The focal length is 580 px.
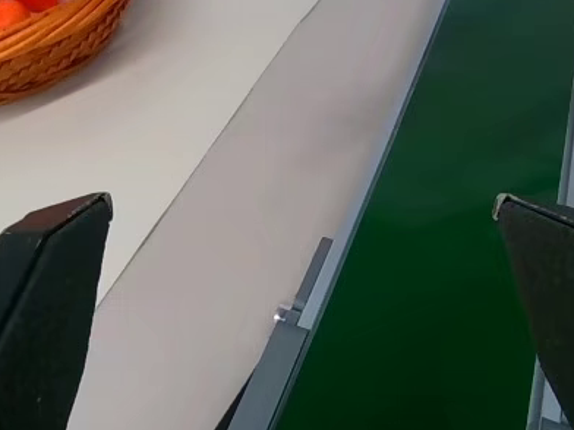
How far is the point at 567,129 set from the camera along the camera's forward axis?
30.1cm

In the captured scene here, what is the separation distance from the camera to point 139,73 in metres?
0.45

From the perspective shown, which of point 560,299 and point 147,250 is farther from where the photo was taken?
point 147,250

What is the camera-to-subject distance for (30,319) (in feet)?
0.22

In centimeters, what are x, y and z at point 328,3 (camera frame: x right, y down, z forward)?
(3.6, -18.2, 48.8)

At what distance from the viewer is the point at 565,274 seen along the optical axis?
0.280 ft

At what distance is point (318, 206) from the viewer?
34.8 centimetres

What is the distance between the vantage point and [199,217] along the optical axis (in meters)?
0.35

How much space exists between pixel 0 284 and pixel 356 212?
0.731 ft

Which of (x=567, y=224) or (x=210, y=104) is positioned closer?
(x=567, y=224)

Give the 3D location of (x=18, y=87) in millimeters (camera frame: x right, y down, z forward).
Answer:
(-200, -95, 413)

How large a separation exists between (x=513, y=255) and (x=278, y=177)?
27.1cm

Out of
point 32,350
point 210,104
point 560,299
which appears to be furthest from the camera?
point 210,104

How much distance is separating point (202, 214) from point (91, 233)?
10.40 inches

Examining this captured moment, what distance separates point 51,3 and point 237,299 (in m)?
0.29

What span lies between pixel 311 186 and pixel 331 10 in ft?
0.65

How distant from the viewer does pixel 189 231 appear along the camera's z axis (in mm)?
344

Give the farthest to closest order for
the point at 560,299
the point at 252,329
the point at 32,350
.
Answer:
the point at 252,329 → the point at 560,299 → the point at 32,350

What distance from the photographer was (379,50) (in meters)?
0.44

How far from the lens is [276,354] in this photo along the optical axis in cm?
23.3

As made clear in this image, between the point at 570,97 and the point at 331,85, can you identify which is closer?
the point at 570,97

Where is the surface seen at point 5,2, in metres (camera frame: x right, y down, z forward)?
(-0.209, -0.158, 0.406)

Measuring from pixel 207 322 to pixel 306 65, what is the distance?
224 mm
